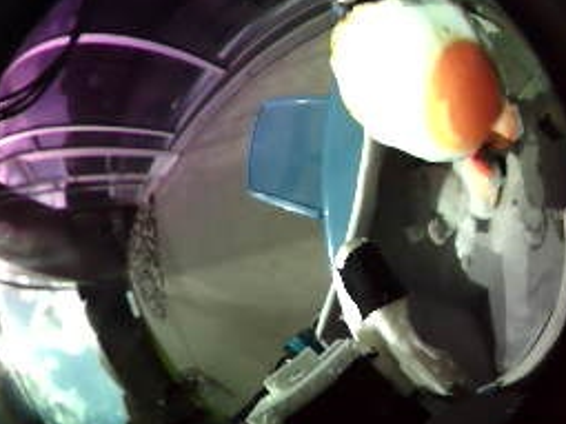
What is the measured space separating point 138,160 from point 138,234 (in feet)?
11.105

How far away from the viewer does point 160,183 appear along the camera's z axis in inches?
113.10

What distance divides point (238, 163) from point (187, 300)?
9.392 ft

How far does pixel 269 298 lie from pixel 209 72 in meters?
2.192

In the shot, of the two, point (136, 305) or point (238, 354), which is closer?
point (238, 354)

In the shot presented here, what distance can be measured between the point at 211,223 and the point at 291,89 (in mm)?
1568

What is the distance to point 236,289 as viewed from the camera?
170.7 centimetres

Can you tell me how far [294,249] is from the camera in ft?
4.060

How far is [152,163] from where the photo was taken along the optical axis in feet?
7.306

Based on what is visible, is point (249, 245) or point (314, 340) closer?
point (314, 340)

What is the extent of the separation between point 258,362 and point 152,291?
4.692m

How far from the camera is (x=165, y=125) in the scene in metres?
1.647

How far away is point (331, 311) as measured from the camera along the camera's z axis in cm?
12.5

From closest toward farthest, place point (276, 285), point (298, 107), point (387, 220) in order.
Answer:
1. point (387, 220)
2. point (298, 107)
3. point (276, 285)

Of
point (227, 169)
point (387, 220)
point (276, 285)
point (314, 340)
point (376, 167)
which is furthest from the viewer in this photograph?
point (227, 169)

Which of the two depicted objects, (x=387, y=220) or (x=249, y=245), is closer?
(x=387, y=220)

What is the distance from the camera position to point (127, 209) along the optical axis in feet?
12.413

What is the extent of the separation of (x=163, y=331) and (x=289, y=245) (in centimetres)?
676.3

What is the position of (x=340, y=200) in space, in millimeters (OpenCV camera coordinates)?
(89, -17, 254)

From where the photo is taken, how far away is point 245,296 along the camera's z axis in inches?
64.24

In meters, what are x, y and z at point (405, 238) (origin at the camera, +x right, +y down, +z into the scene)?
(0.164, 0.035, 0.195)

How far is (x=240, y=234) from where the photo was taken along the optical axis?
61.41 inches

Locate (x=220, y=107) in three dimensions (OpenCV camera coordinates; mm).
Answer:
(-661, -1142, 1576)
